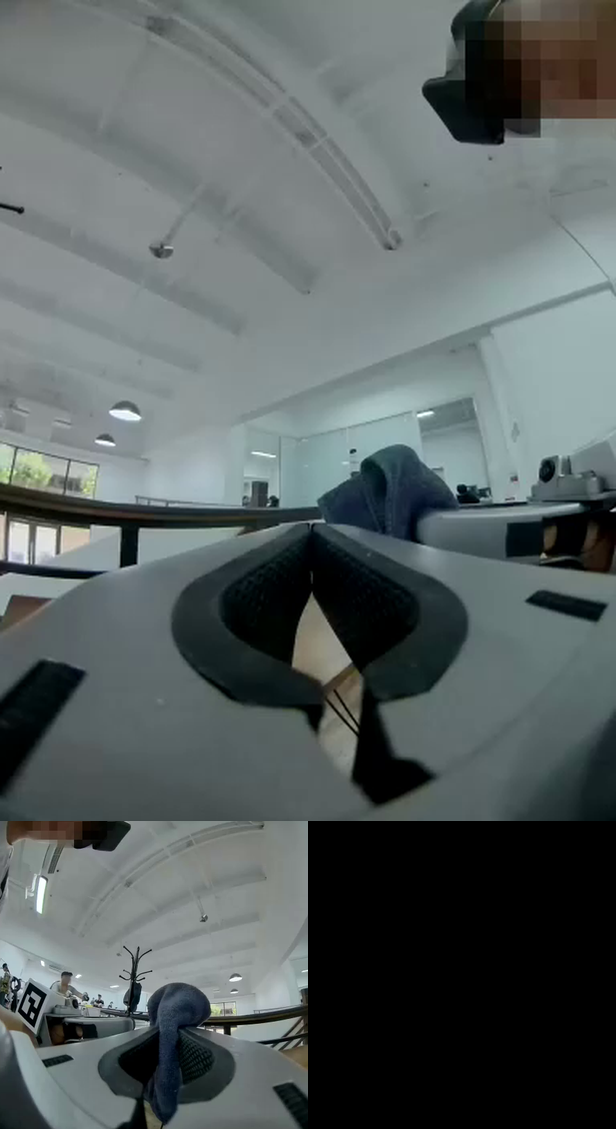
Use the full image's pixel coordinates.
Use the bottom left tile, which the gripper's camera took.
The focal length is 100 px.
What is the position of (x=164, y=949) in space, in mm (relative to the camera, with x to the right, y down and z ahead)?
(497, -1260, 5039)

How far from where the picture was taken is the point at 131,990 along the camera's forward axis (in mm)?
1263

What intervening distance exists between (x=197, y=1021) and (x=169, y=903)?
374.8 centimetres

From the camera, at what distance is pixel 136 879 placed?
2.265 metres

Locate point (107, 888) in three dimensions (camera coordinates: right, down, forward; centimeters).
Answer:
(-142.5, -249.3, 245.9)

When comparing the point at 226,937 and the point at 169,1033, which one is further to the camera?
the point at 226,937

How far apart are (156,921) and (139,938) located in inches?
47.40

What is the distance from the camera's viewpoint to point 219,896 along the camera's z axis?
7.889 ft

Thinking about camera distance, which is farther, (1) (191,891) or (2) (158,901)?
(2) (158,901)

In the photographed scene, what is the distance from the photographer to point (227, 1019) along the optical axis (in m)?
0.763

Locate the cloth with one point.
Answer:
[177, 1009]

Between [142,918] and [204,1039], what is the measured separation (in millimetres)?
4156

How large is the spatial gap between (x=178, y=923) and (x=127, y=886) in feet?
7.127

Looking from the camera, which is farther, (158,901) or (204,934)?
(204,934)

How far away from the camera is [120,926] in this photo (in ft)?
13.051

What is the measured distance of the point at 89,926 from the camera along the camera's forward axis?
3807mm

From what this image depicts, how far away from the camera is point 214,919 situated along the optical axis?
322.4 centimetres

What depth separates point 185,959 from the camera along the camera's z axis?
5.540 metres
